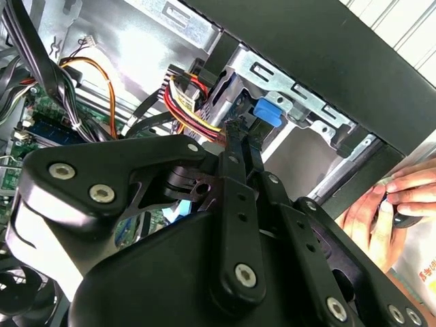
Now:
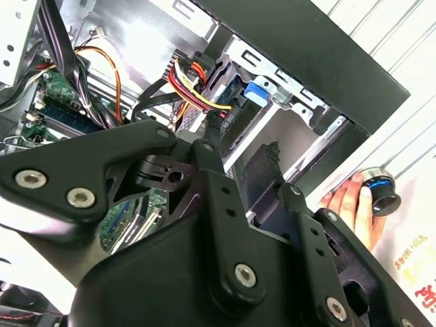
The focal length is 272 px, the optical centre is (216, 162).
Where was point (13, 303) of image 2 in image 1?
out of view
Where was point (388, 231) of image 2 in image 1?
[407, 239]
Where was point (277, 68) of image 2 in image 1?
[294, 82]
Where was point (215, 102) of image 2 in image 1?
[218, 122]
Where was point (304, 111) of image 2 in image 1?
[324, 129]
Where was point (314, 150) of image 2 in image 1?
[337, 173]
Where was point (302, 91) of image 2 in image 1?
[324, 108]
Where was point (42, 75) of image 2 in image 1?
[29, 90]
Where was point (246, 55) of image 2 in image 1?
[256, 68]
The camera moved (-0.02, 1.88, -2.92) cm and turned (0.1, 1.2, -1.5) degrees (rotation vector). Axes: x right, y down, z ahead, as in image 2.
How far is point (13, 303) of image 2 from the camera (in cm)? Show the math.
Same point in image 1: out of view, so can't triangulate
Depth ≈ 31.2 cm
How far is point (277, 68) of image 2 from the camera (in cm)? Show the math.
Same point in image 1: (294, 82)
Lens distortion: small
With the camera's turn undone = (294, 82) rotated by (-0.1, -1.2, 1.5) degrees = (290, 85)
Parallax in y = 85 − 68 = 17 px
Pixels from centre = 85 − 162 = -77 px
Depth = (focal length × move down − pixels from centre × move ahead) / parallax = (272 × 1.88 − (-77) × (-2.92)) / 17 = (511.36 − 224.84) / 17 = 286.52 / 17 = 16.9 cm
